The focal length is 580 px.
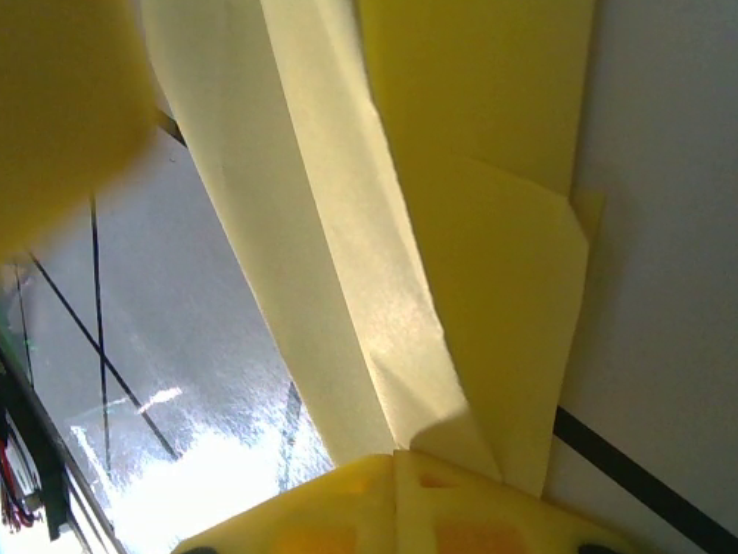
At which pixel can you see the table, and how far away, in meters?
[735,279], 0.052 meters

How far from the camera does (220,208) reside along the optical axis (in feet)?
0.384

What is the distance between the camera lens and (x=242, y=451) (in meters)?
0.139

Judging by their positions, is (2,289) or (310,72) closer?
(310,72)

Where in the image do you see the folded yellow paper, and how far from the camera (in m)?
(485, 103), 0.066 m

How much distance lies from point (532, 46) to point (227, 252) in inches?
3.10

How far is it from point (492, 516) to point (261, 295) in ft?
0.204

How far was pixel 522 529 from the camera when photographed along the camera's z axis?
0.067 meters

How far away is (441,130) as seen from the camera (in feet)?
0.231

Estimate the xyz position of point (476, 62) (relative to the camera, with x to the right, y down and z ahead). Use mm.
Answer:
(12, -24, 65)

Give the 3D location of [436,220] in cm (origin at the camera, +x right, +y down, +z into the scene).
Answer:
(0.9, -0.7, 7.5)

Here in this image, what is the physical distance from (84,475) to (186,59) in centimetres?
22.8

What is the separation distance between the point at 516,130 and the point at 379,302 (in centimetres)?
3.4

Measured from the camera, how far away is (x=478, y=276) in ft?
0.241

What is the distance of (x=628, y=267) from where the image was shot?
0.060 metres

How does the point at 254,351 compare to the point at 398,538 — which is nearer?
the point at 398,538

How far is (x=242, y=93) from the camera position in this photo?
4.02 inches

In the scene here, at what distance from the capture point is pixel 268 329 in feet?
0.379

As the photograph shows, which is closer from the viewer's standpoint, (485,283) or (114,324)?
(485,283)
